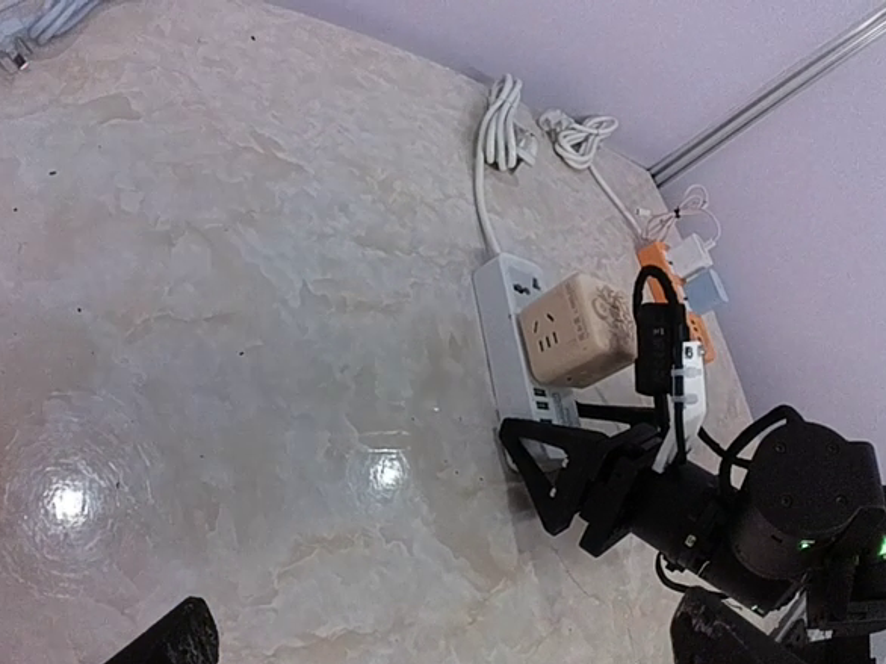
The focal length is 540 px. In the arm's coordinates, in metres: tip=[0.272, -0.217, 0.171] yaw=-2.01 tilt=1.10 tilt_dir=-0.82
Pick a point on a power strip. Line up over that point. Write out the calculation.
Power strip: at (507, 283)
Spot straight below the gripper: (228, 624)
Offset right in the picture ≈ 0.154 m
Offset up in the picture ≈ 0.234 m
Picture right, in the arm's axes = (cos(yaw), sin(yaw)) = (cos(-2.01), sin(-2.01)) = (-0.425, -0.905)
Picture up, in the arm's axes = (-sin(yaw), cos(yaw)) = (0.905, -0.425)
Move = offset right · picture right + offset up · picture up = 0.154 · (-0.425, -0.905) + 0.234 · (0.905, -0.425) = (0.146, -0.239) m
Target = tip + move = (0.272, -0.217) + (0.146, -0.239) = (0.418, -0.456) m
Length of the move = √(0.146² + (-0.239)²) = 0.280 m
Lined up before moving (within 0.02 m)? 0.280 ≥ 0.02, so no
